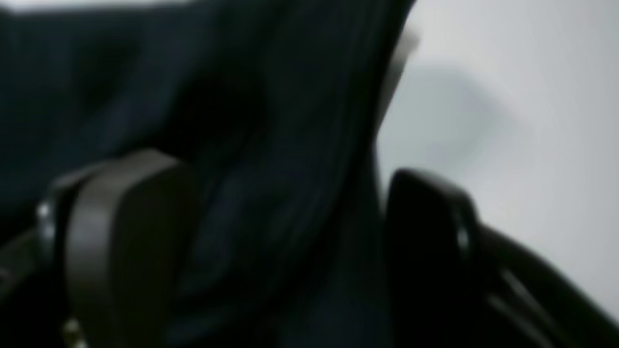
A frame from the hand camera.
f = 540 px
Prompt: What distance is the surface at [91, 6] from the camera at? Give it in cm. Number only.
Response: 26.2

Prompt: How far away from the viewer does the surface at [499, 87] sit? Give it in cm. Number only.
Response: 25.1

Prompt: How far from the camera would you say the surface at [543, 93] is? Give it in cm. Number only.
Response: 25.0

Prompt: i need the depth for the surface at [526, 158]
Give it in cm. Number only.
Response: 23.7

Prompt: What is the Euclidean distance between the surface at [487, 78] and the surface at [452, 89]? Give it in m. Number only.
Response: 0.017

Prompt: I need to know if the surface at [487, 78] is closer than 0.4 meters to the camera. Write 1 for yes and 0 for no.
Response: 1

